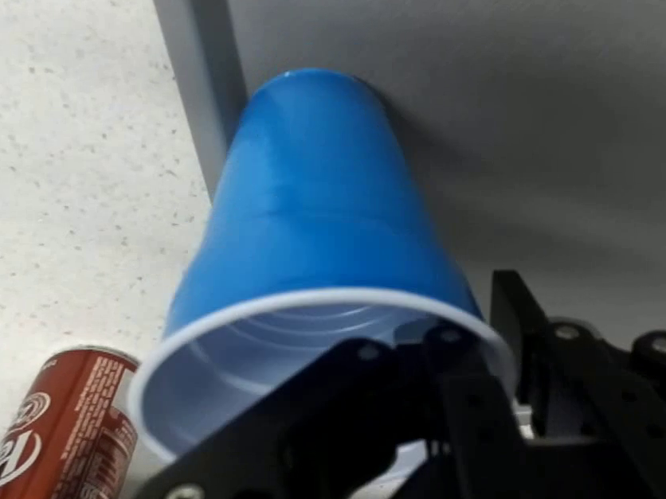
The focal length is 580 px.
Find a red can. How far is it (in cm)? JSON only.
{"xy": [45, 496], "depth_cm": 23.5}
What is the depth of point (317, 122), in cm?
17.6
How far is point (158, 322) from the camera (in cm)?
29.0
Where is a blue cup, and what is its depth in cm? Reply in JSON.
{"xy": [322, 157], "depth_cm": 15.7}
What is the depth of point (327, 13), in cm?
20.1
